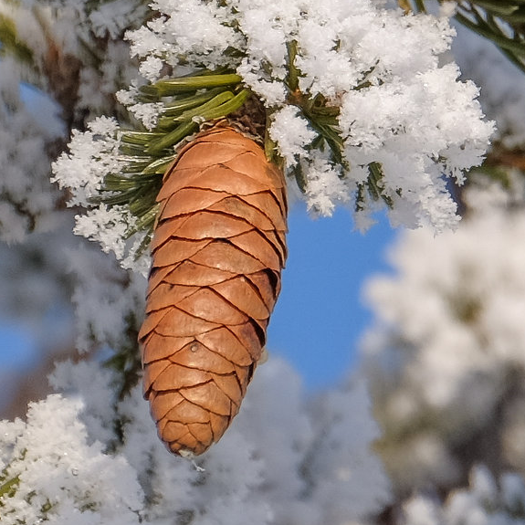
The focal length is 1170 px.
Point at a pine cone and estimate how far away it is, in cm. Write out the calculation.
Position in the image: (211, 284)
Opposite edges: (184, 453), (234, 131)
Apparent size = √((234 − 184)² + (453 − 131)²) = 326 px
Actual size ≈ 7.8 cm
Distance = focal length × actual size / apparent size = 1170 × 7.8 / 326 = 28.0 cm
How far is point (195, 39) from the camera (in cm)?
27.7
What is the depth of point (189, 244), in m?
0.28
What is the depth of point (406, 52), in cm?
27.5
